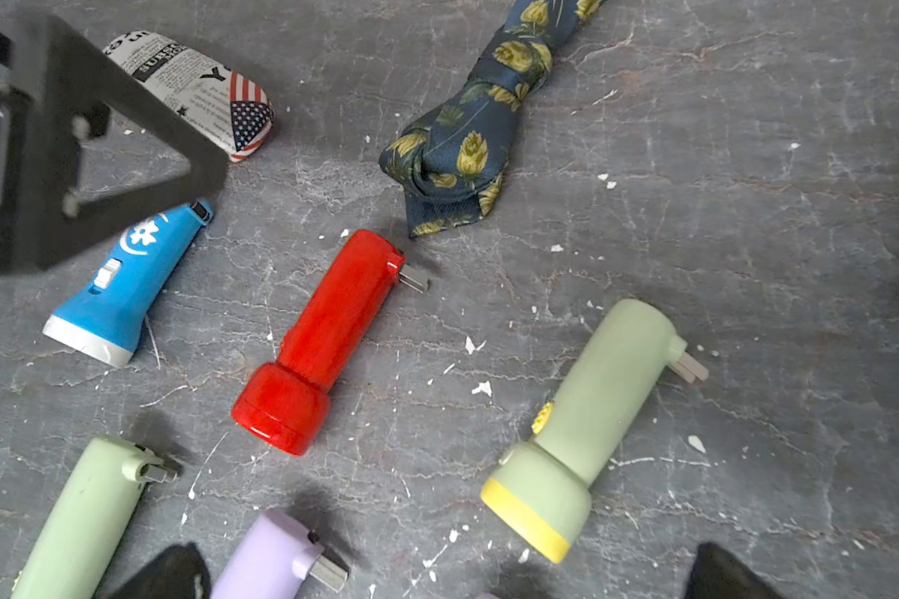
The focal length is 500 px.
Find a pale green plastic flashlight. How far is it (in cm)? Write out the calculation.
Pixel: (535, 491)
Opposite edges: (512, 528), (673, 325)
Span in pixels = √((673 − 512)² + (528 − 325)²) = 259 px
Actual span ≈ 11.7 cm
Distance = focal length × actual span / span in pixels = 500 × 11.7 / 259 = 22.6 cm
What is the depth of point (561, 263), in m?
0.298
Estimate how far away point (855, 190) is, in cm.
28.1
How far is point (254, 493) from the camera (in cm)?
28.5
